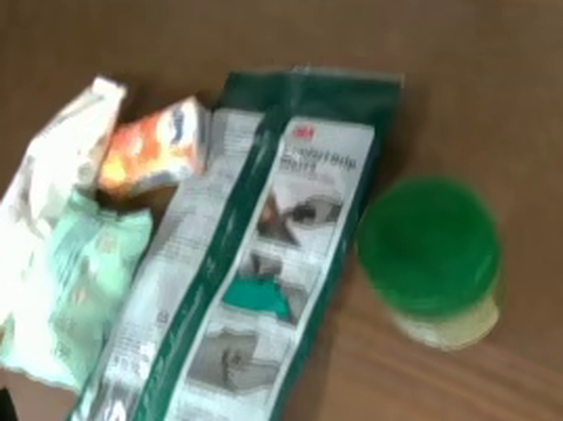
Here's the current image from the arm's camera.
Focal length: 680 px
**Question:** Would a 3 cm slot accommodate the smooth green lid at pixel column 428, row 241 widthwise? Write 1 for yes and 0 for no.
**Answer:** 0

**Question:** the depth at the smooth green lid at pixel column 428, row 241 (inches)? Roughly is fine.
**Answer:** 12

